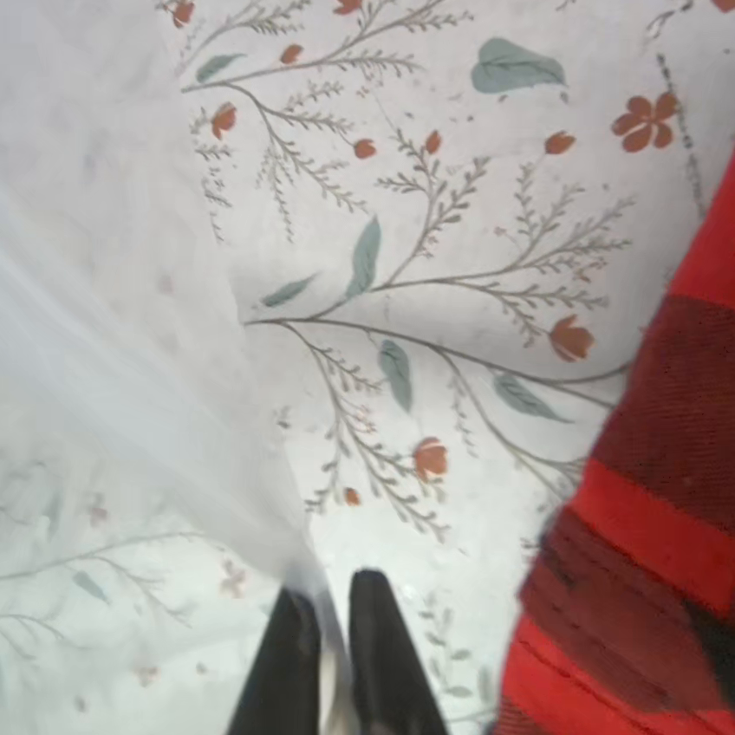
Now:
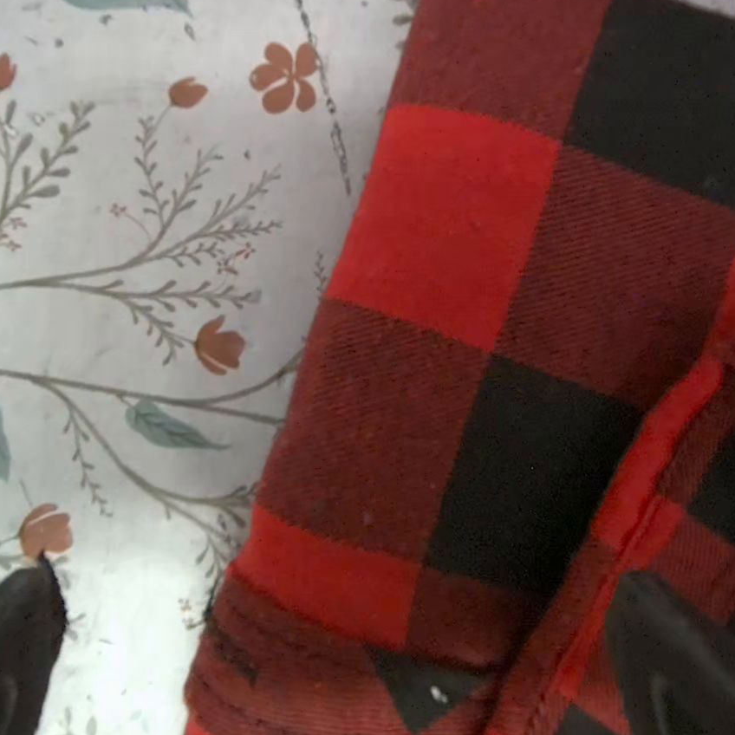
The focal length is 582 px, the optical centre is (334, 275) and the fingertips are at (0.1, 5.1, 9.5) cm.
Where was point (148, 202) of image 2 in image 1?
[522, 225]
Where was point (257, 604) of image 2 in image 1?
[581, 532]
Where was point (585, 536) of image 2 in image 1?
out of view
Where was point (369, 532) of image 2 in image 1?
[692, 497]
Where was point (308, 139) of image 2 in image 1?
[663, 171]
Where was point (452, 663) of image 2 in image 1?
out of view
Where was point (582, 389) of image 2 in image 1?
out of view
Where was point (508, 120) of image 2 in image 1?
out of view
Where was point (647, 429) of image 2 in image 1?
out of view
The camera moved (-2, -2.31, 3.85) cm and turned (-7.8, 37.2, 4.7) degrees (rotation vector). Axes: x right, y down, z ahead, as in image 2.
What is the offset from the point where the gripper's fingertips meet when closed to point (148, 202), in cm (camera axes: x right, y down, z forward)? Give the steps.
In image 1: (522, 225)
Lens distortion: small
Corrected for the turn = (522, 225) rotated by (7.8, -37.2, -4.7) degrees = (121, 140)
Shift in y = 140 - 202 = -62 px
Pixels from centre = 140 - 275 = -135 px
Depth = (focal length * move down - pixels from centre * move ahead) / shift = (582 * (-2.31) - (-135) * 3.85) / (-62) = (-1344.42 - (-519.75)) / (-62) = -824.67 / (-62) = 13.3 cm
Right of the camera ≈ -4.2 cm
Down from the camera ≈ -1.5 cm
Offset = (right, down, depth) - fingertips = (-4.2, -1.5, 13.3) - (0.1, 5.1, 9.5) = (-4.3, -6.6, 3.8) cm
Would the fingertips close on that exact spot? no
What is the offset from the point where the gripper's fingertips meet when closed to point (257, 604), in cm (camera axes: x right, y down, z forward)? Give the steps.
In image 1: (581, 532)
Lens distortion: small
Corrected for the turn = (581, 532) rotated by (7.8, -37.2, -4.7) degrees = (200, 425)
Shift in y = 425 - 604 = -179 px
Pixels from centre = 425 - 275 = 150 px
Depth = (focal length * move down - pixels from centre * move ahead) / shift = (582 * (-2.31) - 150 * 3.85) / (-179) = (-1344.42 - 577.5) / (-179) = -1921.92 / (-179) = 10.7 cm
Right of the camera ≈ -1.4 cm
Down from the camera ≈ 5.7 cm
Offset = (right, down, depth) - fingertips = (-1.4, 5.7, 10.7) - (0.1, 5.1, 9.5) = (-1.5, 0.6, 1.2) cm
Would the fingertips close on that exact spot? maybe
